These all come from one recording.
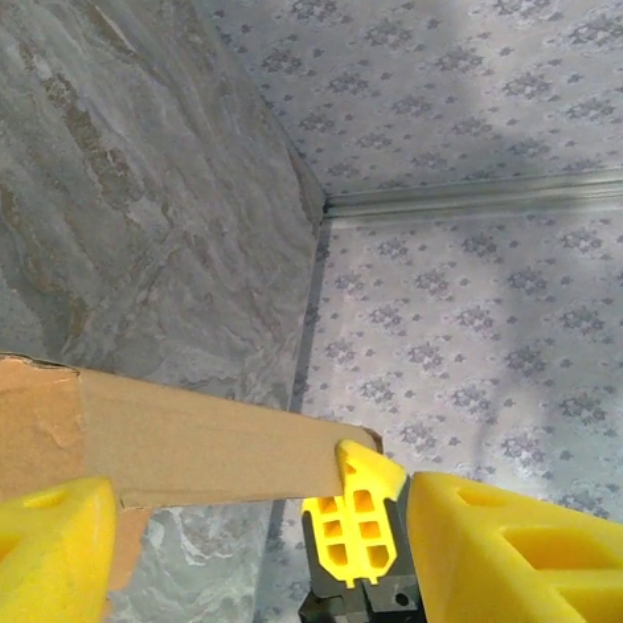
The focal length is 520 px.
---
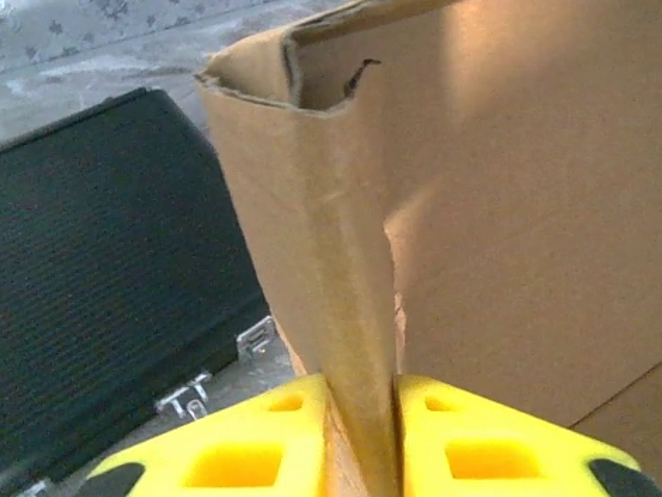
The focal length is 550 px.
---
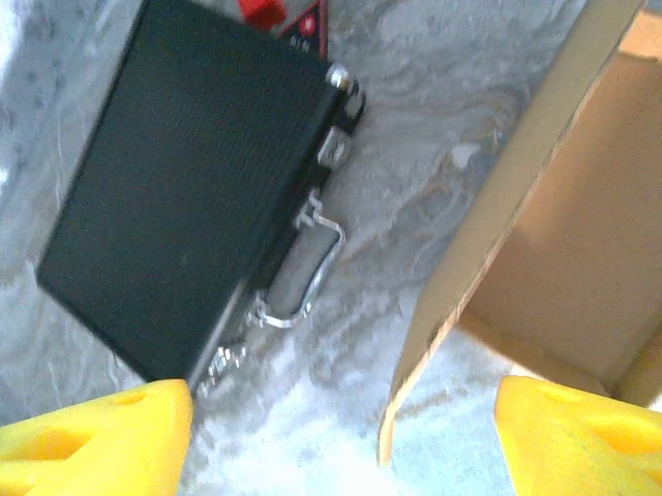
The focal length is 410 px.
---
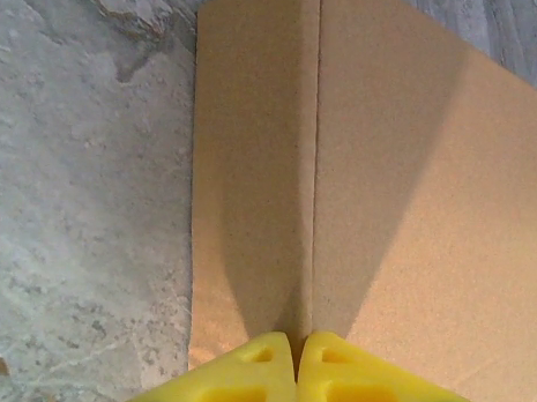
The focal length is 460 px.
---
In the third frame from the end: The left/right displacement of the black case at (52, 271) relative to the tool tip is 179 millimeters to the left.
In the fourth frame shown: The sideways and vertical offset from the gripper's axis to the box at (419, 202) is 33 millimeters to the right and 17 millimeters up.
